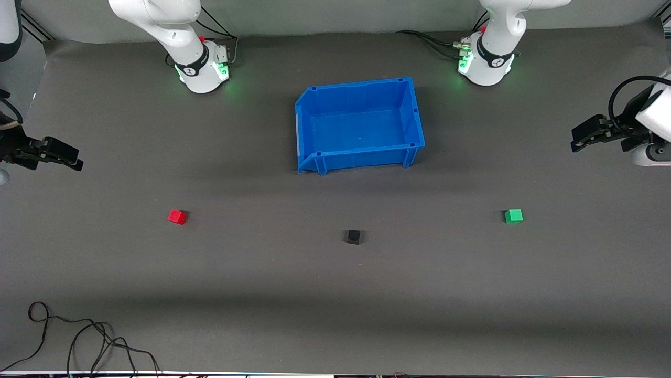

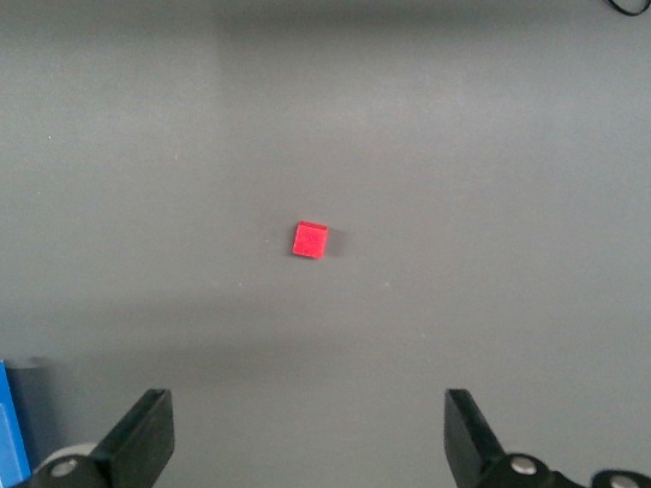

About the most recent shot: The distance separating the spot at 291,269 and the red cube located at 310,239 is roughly 0.049 metres.
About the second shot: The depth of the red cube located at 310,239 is 0.583 metres.
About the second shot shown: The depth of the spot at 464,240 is 0.599 metres.
